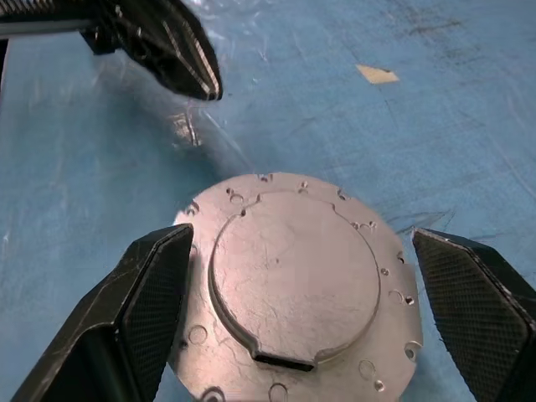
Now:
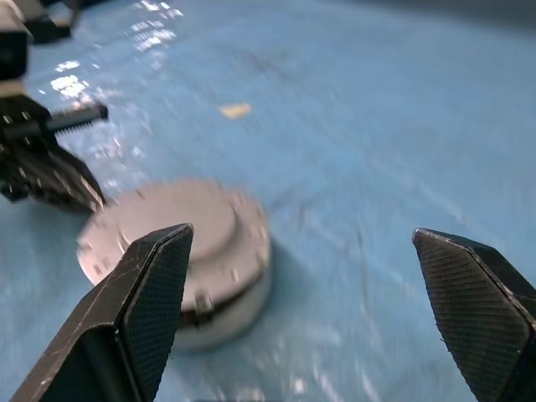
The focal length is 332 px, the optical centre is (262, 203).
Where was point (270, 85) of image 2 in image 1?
[428, 56]
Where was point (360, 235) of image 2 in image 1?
hidden
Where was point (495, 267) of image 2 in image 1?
on the gripper
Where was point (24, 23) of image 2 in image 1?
out of view
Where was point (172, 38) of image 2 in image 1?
out of view
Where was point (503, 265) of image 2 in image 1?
on the gripper
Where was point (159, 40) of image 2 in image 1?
out of view
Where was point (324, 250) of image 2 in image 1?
hidden
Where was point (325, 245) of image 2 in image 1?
hidden
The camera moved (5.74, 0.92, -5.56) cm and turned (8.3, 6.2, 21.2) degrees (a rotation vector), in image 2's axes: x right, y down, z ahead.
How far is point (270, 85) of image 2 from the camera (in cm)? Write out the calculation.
Match in image 1: (428, 56)
Lens distortion: small
Without the rotation = (428, 56) rotated by (-8.3, -6.2, -21.2) degrees = (329, 75)
Disparity in x = 329 - 270 = 59 px
Pixels from centre = 329 - 262 = 67 px
Depth = (focal length * move right - pixels from centre * move ahead) / disparity = (332 * 5.74 - 67 * (-5.56)) / 59 = (1905.68 - (-372.52)) / 59 = 2278.2 / 59 = 38.6 cm
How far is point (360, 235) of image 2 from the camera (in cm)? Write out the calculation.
Match in image 1: hidden, so can't triangulate
Depth ≈ 22.0 cm
